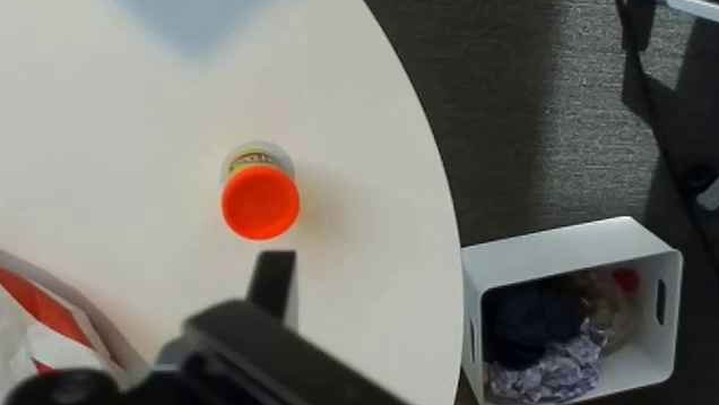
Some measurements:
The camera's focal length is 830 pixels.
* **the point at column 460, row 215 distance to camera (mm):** 1590
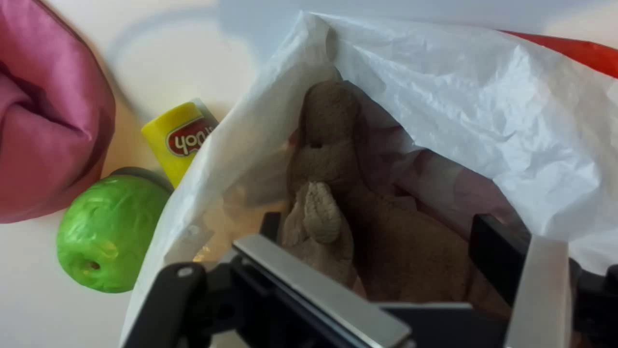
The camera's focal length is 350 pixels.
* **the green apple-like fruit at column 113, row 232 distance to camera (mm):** 226
